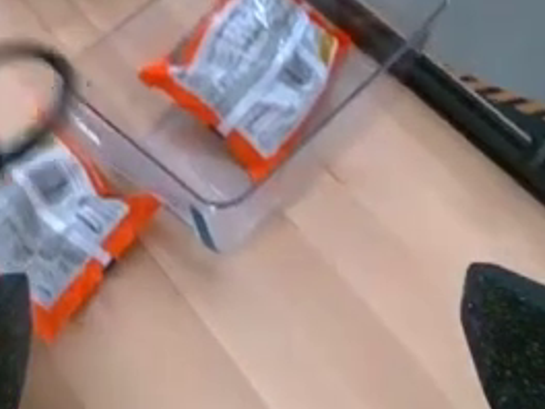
1. With the gripper opened to 20 cm, will the orange packet seen at (248, 71) fit between the fingers? Format: JSON
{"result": true}
